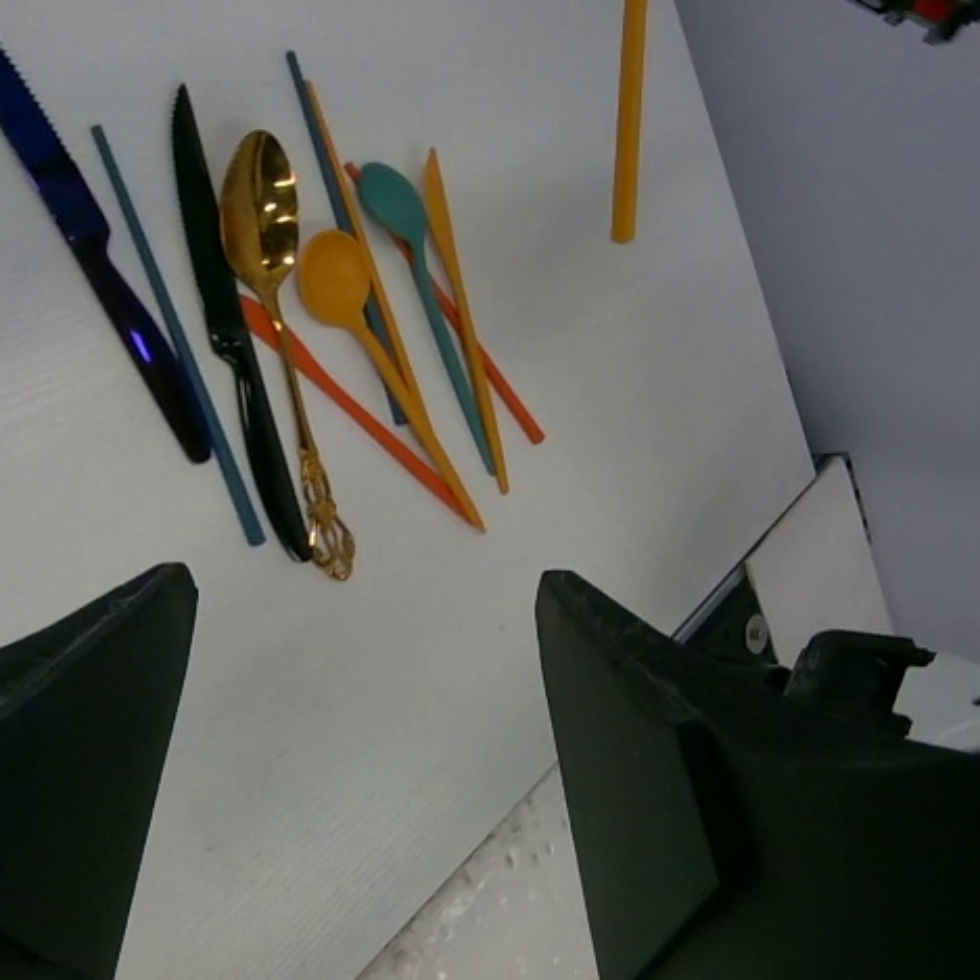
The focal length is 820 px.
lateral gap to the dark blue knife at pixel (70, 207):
0.124 m left.
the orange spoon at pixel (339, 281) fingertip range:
0.264 m.
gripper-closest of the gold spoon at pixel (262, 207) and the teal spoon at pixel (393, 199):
The gold spoon.
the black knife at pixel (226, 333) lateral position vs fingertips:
0.069 m left.
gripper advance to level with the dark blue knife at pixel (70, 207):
0.207 m.
